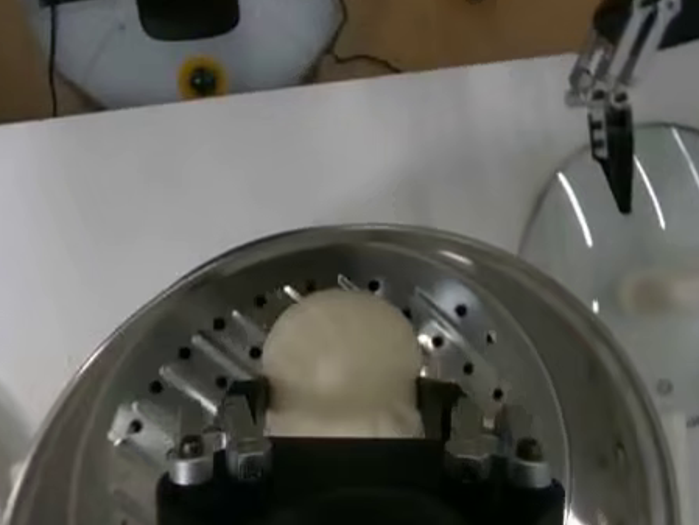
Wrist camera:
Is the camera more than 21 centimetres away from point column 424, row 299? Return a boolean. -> true
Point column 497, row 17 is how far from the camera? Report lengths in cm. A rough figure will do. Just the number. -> 117
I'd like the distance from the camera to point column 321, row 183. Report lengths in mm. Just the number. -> 429
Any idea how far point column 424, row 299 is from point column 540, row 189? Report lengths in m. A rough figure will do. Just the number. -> 0.25
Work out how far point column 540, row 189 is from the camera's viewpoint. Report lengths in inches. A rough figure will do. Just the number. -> 19
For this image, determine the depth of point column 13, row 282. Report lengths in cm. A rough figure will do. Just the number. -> 37
